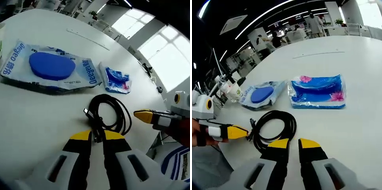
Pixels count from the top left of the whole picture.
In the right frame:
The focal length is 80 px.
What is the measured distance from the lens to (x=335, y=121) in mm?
134

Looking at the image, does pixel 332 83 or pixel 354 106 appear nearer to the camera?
pixel 354 106

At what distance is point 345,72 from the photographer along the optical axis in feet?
0.685

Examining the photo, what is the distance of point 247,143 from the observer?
7.10 inches

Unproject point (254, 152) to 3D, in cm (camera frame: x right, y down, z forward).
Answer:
(-7.9, 13.5, 15.4)

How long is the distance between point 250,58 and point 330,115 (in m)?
4.512

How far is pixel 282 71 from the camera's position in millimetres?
388

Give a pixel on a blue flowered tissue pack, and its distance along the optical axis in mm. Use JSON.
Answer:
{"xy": [317, 91], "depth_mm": 186}

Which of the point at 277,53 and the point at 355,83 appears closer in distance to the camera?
the point at 355,83

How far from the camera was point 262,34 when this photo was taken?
3328 millimetres

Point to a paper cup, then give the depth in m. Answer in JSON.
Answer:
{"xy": [232, 91], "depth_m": 0.317}

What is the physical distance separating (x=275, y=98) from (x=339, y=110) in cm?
16.1

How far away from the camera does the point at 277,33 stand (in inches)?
115.48

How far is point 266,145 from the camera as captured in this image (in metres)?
0.153

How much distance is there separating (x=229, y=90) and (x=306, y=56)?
439 mm

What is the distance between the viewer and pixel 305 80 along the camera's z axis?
24.9 centimetres

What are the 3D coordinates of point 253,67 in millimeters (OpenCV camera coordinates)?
(-1773, -1460, 4012)

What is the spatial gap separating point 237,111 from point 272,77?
22.5cm

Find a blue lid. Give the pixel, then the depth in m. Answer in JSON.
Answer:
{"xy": [260, 95], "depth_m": 0.291}

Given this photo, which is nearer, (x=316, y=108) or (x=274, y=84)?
(x=316, y=108)
